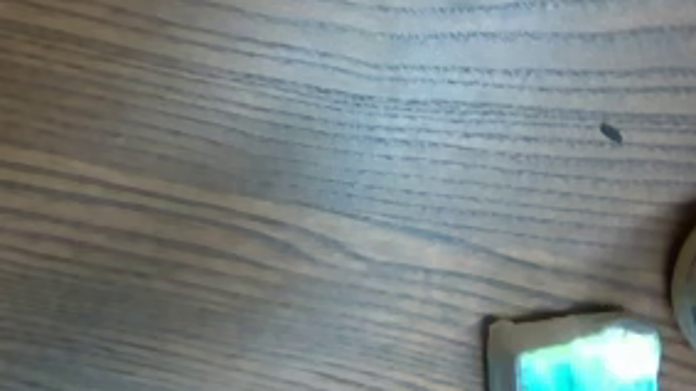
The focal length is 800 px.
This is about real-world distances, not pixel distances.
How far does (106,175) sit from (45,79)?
1.46 inches

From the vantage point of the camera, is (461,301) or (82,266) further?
(461,301)

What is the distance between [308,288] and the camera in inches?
10.78

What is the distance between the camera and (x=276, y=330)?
274mm

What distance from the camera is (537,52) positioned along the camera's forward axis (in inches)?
10.83

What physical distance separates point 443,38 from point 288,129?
59 millimetres

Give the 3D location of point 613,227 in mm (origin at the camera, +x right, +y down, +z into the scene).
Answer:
(90, 11, 288)

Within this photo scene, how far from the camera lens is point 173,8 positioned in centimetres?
25.4

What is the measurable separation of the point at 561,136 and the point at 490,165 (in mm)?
26

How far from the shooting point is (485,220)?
0.28 meters

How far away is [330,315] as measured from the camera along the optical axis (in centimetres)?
27.6

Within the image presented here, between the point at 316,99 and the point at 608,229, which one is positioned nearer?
the point at 316,99

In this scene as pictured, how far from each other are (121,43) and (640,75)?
0.567ft

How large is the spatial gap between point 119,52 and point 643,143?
178mm

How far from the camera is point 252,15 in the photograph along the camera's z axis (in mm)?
258

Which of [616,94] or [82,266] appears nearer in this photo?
[82,266]

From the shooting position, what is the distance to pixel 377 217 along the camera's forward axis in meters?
0.27

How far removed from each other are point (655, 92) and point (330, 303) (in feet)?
0.43

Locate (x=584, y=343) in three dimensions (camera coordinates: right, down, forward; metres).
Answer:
(0.073, 0.046, 0.263)

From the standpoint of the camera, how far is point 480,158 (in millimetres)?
277

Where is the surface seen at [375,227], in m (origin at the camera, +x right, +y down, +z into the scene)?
(0.008, 0.011, 0.274)
